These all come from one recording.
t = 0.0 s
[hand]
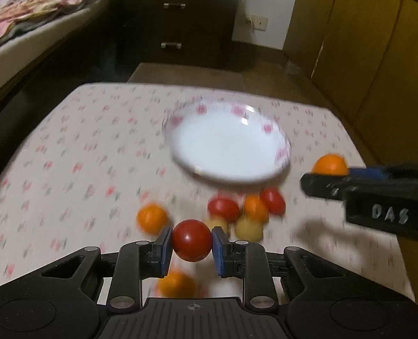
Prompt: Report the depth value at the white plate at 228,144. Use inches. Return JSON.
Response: {"estimate_in": 14.3}

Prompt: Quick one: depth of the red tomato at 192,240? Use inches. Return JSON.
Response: {"estimate_in": 5.4}

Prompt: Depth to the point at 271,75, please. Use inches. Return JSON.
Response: {"estimate_in": 53.1}

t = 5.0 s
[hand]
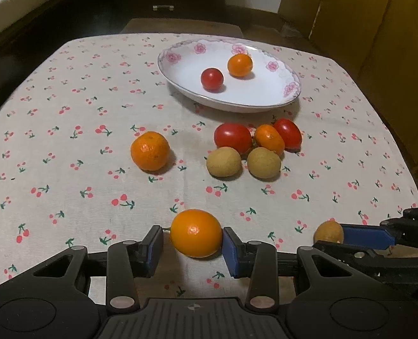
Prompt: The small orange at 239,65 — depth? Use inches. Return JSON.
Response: {"estimate_in": 12.1}

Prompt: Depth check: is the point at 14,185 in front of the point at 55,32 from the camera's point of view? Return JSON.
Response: {"estimate": true}

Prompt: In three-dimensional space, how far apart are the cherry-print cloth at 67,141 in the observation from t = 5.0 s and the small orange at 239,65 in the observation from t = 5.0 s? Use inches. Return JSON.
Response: {"estimate_in": 9.5}

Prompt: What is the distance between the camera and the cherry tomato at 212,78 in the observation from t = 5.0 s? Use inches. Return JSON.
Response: {"estimate_in": 10.8}

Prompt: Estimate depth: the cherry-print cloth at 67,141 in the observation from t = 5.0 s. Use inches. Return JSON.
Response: {"estimate_in": 8.4}

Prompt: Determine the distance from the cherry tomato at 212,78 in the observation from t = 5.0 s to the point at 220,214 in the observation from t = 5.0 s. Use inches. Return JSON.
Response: {"estimate_in": 6.6}

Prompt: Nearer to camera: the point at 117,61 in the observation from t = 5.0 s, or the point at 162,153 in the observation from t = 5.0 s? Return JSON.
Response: {"estimate": "point at 162,153 in the observation from t = 5.0 s"}

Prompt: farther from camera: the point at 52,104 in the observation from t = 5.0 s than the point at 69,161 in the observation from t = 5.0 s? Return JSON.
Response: {"estimate": true}

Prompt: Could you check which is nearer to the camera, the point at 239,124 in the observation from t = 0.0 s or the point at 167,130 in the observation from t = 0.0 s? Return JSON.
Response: {"estimate": "point at 167,130 in the observation from t = 0.0 s"}

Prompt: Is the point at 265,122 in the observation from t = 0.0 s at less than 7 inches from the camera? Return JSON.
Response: {"estimate": false}

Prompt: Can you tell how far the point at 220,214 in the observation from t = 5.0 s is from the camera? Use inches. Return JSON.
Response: {"estimate_in": 7.7}

